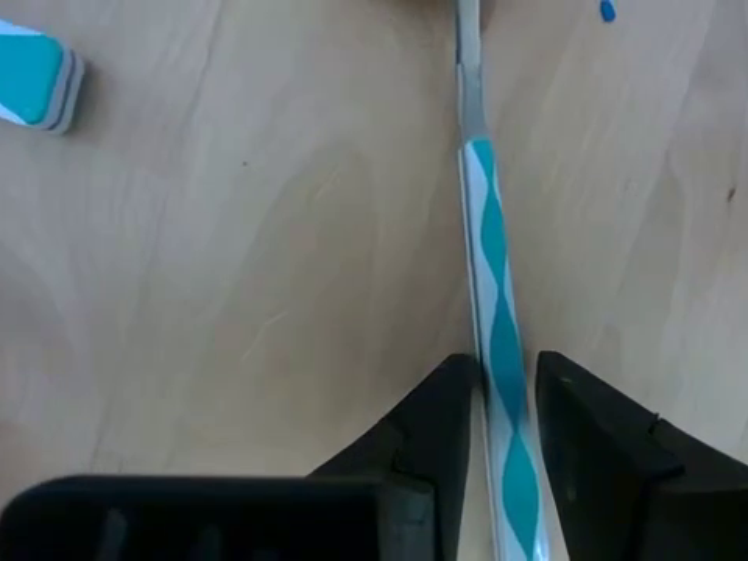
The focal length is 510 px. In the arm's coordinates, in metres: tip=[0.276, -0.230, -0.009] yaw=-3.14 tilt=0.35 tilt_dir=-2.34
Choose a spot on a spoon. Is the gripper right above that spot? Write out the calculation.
Spoon: at (496, 296)
Spot straight below the gripper: (490, 373)
Offset right in the image ≈ 0.000 m
Offset up in the image ≈ 0.018 m
Image right, in the arm's axes = (cos(yaw), sin(yaw)) = (cos(-3.14), sin(-3.14)) = (-1.000, -0.002)
Image up, in the arm's axes = (-sin(yaw), cos(yaw)) = (0.002, -1.000)
Move = offset right * image right + offset up * image up = 0.000 * (-1.000, -0.002) + 0.018 * (0.002, -1.000) = (0.000, -0.018) m
Goal = tip + move = (0.276, -0.230) + (0.000, -0.018) = (0.276, -0.248) m
Length of the move = sqrt(0.000^2 + (-0.018)^2) = 0.018 m
Lined up (within 0.02 m)? 0.018 < 0.02, so yes
